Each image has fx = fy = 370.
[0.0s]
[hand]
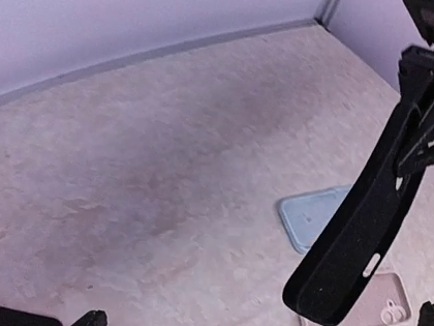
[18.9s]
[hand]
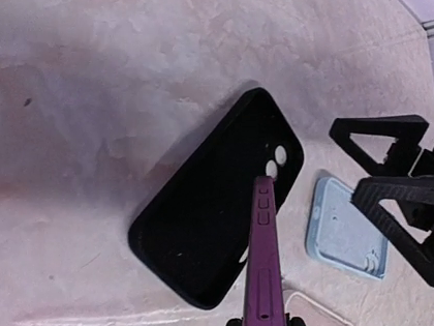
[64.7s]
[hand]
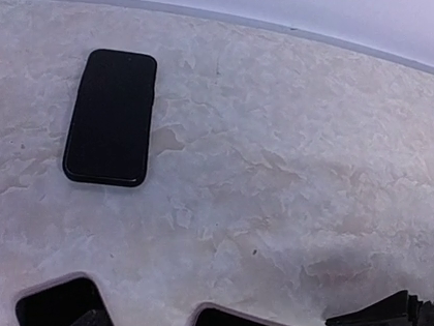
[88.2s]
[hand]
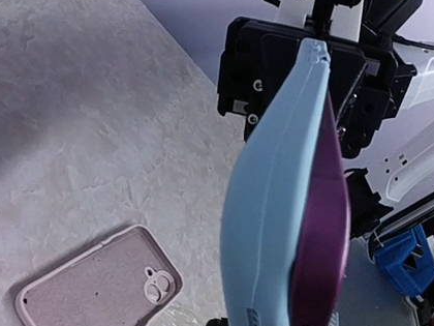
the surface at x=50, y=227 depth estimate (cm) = 26.5
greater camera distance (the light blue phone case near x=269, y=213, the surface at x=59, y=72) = surface at x=59, y=72
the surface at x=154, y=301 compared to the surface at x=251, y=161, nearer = surface at x=251, y=161
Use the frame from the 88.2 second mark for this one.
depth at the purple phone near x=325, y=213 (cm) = 5.8
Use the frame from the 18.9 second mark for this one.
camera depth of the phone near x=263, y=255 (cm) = 8.7
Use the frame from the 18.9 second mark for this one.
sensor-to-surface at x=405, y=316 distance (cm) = 44.2
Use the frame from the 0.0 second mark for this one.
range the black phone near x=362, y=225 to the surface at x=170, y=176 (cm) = 29.0
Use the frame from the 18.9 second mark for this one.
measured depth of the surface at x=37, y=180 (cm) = 16.8
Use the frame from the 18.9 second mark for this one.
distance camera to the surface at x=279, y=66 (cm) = 29.8
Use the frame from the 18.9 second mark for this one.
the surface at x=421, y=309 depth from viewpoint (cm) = 48.6
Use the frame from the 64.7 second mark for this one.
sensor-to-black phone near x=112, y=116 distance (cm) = 33.5
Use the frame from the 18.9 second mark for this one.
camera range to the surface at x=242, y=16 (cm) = 27.3
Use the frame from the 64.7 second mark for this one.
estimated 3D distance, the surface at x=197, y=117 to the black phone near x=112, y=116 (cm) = 8.8
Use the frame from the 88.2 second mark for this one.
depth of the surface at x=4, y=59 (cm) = 30.6
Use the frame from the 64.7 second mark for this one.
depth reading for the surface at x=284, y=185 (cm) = 35.7
